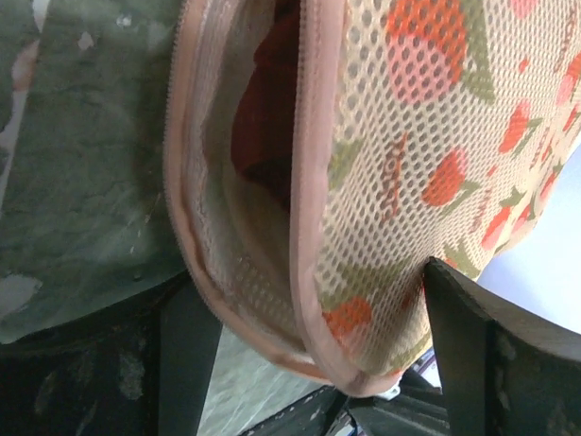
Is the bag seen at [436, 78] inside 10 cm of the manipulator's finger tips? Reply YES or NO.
YES.
